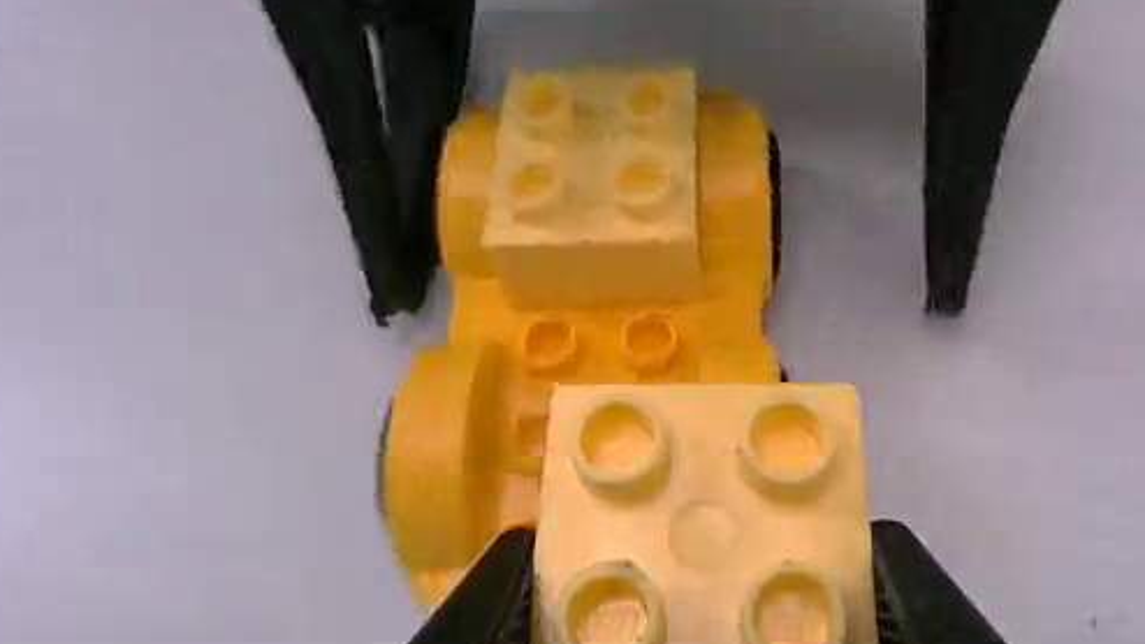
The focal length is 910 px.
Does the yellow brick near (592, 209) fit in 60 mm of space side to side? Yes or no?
Yes
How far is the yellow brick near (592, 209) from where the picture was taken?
142 mm
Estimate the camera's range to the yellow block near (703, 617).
80 mm
